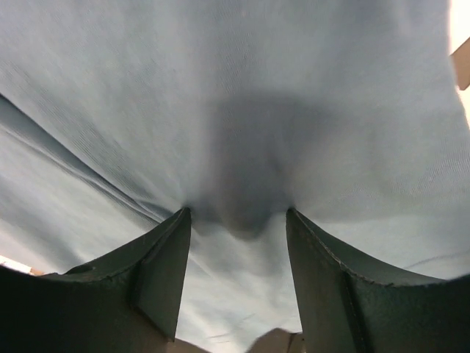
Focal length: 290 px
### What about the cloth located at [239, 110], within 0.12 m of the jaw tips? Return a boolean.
true

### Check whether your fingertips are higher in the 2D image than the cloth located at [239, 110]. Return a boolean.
false

